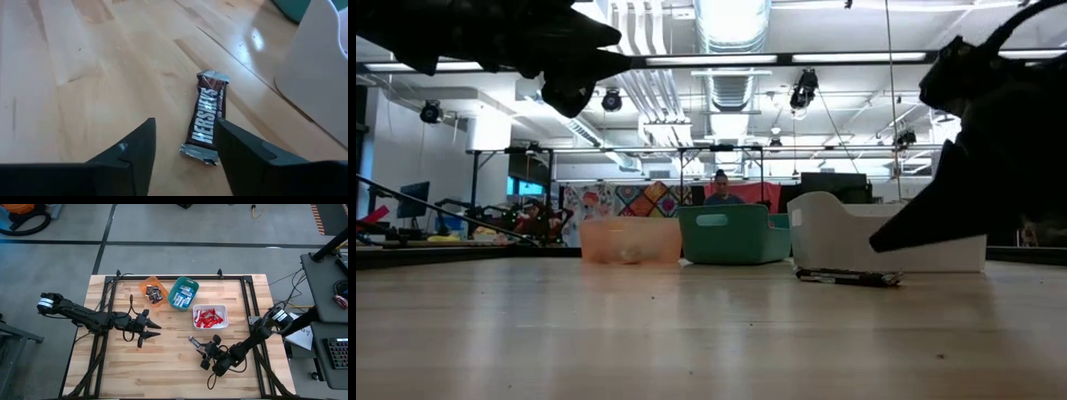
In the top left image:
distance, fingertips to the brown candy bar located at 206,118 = 3 centimetres.
